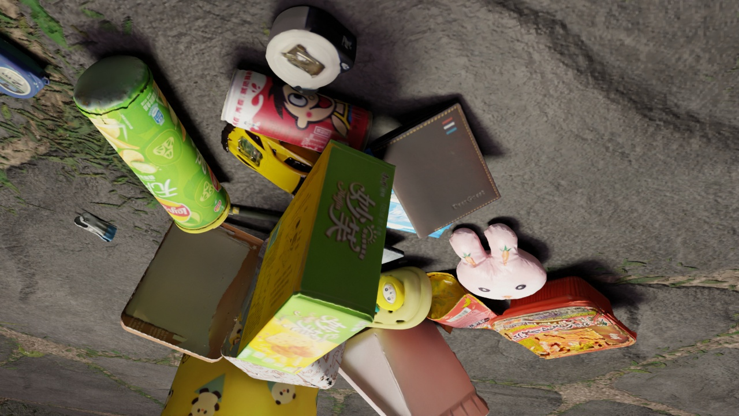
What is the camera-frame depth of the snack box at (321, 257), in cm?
51.3
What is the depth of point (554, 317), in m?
0.773
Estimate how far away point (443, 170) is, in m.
0.521
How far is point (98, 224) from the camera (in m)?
0.755
